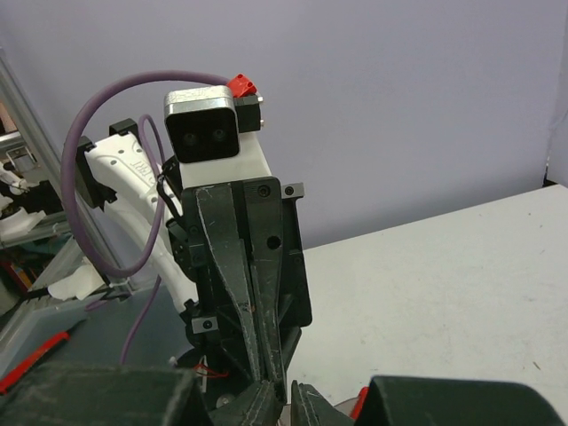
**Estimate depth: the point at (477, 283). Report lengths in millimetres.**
It's about 581 mm away.

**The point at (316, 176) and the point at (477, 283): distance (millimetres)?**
Roughly 365 mm.

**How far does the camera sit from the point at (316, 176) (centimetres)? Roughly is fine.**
Around 75 cm.

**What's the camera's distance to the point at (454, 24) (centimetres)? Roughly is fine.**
I'd estimate 64 cm.

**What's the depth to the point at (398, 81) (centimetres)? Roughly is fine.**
Approximately 67 cm.

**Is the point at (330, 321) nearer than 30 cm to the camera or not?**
no

